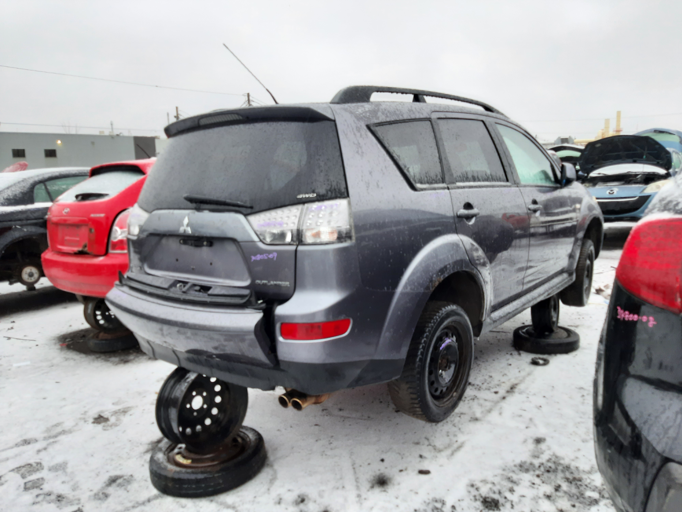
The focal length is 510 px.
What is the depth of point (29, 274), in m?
6.015
